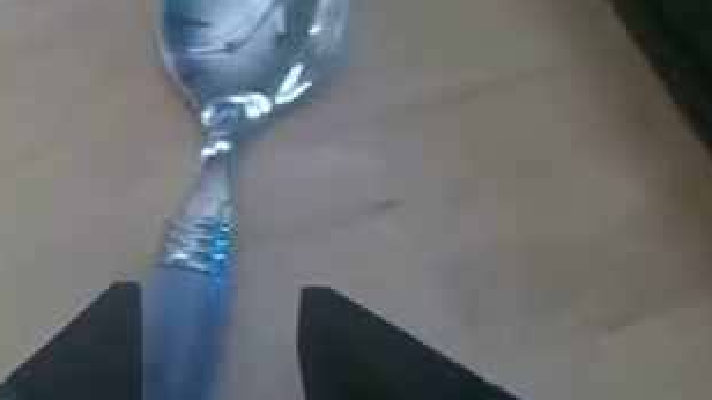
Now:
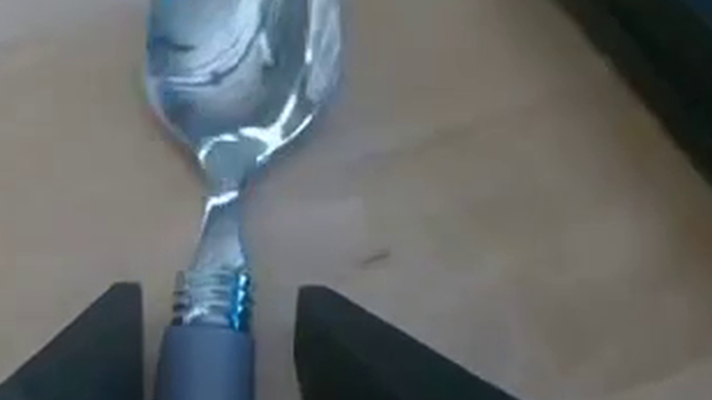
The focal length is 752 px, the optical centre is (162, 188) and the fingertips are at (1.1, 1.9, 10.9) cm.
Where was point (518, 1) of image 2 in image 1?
out of view
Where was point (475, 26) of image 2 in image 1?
out of view
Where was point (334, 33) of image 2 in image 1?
[343, 7]
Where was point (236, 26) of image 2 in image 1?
[253, 0]
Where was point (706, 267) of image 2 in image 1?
[690, 224]
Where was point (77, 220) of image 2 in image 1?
[87, 169]
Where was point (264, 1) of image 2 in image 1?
out of view
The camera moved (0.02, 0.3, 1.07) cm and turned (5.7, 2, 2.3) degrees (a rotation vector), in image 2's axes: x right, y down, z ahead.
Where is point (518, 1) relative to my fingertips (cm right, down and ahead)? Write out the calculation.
Same point in image 1: out of view, so can't triangulate
Depth: about 13.8 cm
Right of the camera = (x - centre x) * depth / focal length = (518 - 162) * 13.8 / 752 = 6.5 cm
Down from the camera = (y - centre y) * depth / focal length = (1 - 188) * 13.8 / 752 = -3.4 cm
Offset = (right, down, depth) - fingertips = (6.5, -3.4, 13.8) - (1.1, 1.9, 10.9) = (5.4, -5.3, 2.9) cm
Between the fingers? no
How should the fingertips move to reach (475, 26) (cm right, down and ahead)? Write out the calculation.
Same point in image 1: out of view, so can't triangulate
Depth: about 13.6 cm
Right of the camera = (x - centre x) * depth / focal length = (475 - 162) * 13.6 / 752 = 5.7 cm
Down from the camera = (y - centre y) * depth / focal length = (26 - 188) * 13.6 / 752 = -2.9 cm
Offset = (right, down, depth) - fingertips = (5.7, -2.9, 13.6) - (1.1, 1.9, 10.9) = (4.6, -4.8, 2.7) cm
Between the fingers? no
